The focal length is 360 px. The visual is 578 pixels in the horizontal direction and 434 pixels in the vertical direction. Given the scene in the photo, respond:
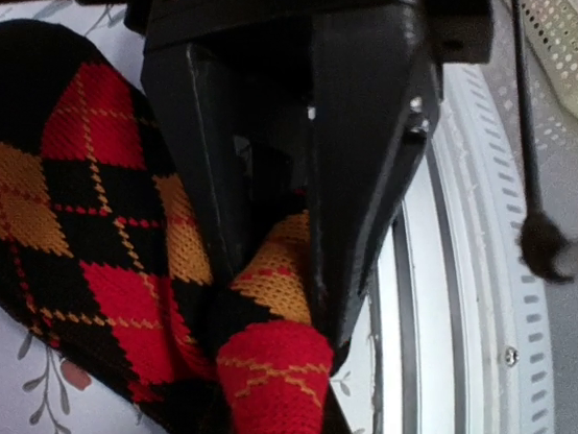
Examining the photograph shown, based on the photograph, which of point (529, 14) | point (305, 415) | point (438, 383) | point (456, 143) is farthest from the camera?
point (529, 14)

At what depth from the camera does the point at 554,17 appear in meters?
0.30

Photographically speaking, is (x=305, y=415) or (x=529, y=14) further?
(x=529, y=14)

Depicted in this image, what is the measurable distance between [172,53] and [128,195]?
4.7 cm

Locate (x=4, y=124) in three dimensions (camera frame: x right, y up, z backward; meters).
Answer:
(-0.091, 0.029, -0.086)

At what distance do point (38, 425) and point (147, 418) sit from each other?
1.38 inches

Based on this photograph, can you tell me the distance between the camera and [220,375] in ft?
0.24

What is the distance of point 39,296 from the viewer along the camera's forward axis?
80mm

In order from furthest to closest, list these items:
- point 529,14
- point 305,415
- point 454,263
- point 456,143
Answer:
point 529,14 → point 456,143 → point 454,263 → point 305,415

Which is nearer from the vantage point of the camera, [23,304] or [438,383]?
[23,304]

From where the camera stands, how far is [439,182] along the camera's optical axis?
17.0cm

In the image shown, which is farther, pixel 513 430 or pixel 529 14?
pixel 529 14

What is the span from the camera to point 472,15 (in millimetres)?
63

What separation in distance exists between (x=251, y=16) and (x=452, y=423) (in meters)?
0.16

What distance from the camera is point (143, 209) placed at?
0.10 meters

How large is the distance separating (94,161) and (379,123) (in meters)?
0.09

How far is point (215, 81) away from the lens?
0.08 meters

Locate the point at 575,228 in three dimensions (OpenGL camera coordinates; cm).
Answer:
(22.5, -1.2, -21.8)

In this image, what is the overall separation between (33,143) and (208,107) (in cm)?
6.4

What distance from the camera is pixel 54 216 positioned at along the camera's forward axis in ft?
0.29

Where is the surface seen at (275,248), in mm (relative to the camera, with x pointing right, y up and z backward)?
(-3, -8, -88)

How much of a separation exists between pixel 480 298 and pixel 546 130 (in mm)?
206

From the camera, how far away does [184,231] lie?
0.311 feet
